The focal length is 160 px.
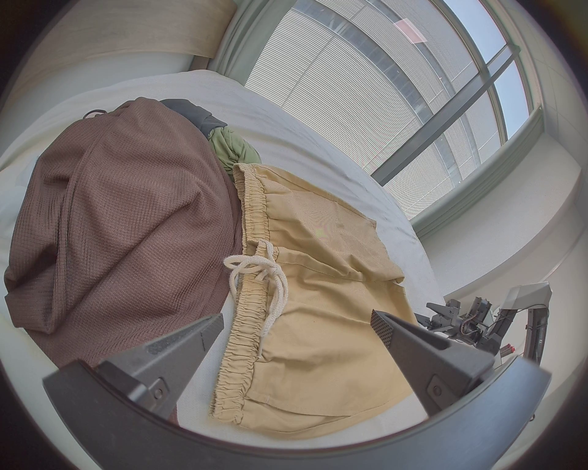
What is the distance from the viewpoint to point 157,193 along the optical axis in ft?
0.370

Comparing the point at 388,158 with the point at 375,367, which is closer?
the point at 375,367

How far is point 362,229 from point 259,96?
0.965m

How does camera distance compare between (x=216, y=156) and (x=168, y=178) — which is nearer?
(x=168, y=178)

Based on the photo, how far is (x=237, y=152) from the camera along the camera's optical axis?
0.795 ft

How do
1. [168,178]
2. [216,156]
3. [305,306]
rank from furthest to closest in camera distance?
1. [216,156]
2. [305,306]
3. [168,178]

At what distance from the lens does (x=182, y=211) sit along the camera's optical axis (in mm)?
138

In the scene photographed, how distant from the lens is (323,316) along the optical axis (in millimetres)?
196

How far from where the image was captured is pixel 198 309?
121mm

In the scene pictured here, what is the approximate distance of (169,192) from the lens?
0.124m

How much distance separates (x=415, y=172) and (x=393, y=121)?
53.3 cm

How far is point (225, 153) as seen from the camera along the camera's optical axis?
236mm

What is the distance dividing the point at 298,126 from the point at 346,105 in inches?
21.71

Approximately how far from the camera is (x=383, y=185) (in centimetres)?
135.2

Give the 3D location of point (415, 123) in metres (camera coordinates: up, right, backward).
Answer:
(0.960, 1.047, -0.971)

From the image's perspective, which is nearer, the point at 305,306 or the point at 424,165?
the point at 305,306

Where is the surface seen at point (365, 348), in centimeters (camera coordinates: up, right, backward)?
(-18.5, 11.8, -21.1)

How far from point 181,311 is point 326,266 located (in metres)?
0.184

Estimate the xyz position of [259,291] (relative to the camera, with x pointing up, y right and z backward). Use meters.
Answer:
(-0.063, -0.038, -0.169)

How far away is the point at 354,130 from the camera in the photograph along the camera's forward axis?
109.5 centimetres

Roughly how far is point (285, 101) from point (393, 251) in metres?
1.184

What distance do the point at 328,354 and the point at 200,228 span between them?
21.8 centimetres

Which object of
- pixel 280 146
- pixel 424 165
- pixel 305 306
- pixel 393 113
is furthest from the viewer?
pixel 424 165
